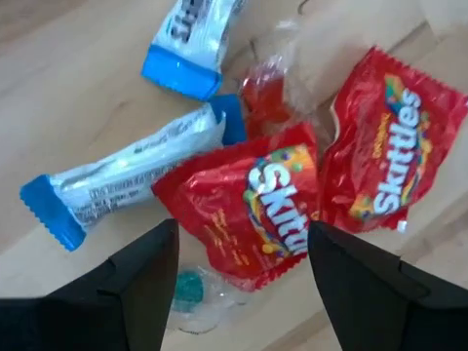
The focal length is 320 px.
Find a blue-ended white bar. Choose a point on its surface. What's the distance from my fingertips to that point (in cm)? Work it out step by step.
Where the fingertips would meet: at (245, 234), depth ≈ 11.0 cm
Blue-ended white bar: at (188, 44), depth ≈ 11.3 cm
Forward = object depth − fingertip depth = 11.3 − 11.0 = 0.3 cm
Right of the fingertips ≈ -2.0 cm
Down from the fingertips ≈ -6.7 cm
Straight-line distance = √(forward² + right² + down²) = √(0.3² + (-2.0)² + (-6.7)²) = 7.0 cm
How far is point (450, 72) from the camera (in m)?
0.147
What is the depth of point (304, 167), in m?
0.118
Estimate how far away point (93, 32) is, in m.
0.122
